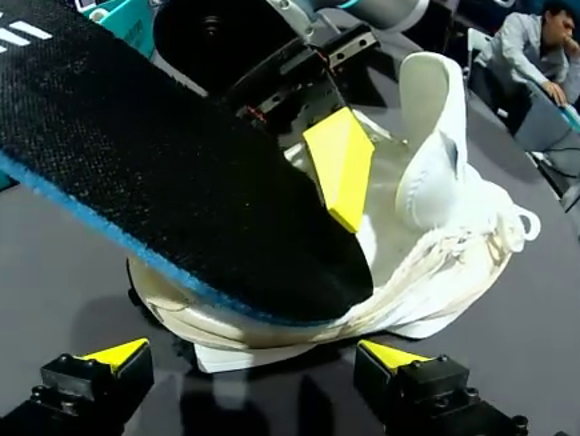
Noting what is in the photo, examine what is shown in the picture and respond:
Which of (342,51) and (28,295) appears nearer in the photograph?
(342,51)

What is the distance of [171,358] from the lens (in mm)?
164

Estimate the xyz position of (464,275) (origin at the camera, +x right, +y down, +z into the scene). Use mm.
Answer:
(108, 32, 147)

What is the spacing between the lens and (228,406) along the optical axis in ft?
0.491

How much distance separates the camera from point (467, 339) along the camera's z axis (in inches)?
7.10

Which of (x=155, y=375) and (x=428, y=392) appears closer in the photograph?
(x=428, y=392)

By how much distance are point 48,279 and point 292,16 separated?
0.316 meters

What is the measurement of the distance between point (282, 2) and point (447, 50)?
2.729m

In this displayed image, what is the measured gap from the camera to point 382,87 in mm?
383

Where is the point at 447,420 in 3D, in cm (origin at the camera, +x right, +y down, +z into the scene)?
(4.3, 5.1, 5.1)

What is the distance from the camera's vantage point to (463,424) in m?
0.048

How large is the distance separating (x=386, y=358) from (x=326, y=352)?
9.5cm

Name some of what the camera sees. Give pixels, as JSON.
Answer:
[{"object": "insole", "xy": [103, 151]}, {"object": "shoe", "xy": [451, 246]}]

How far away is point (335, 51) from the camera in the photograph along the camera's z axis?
13.3cm

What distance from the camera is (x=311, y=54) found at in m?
0.126

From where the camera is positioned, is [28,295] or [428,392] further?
[28,295]

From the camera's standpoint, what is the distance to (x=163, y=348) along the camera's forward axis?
16.7 centimetres

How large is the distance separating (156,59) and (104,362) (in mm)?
533
